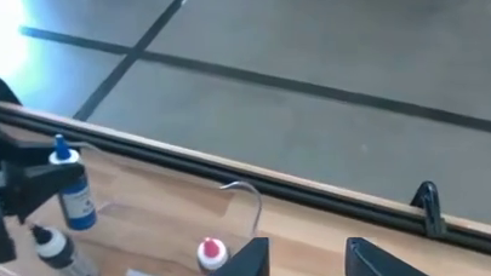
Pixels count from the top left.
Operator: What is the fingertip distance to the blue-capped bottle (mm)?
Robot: 388mm
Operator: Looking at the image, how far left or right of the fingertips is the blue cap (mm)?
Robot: 232mm to the left
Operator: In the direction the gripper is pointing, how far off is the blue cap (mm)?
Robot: 292mm
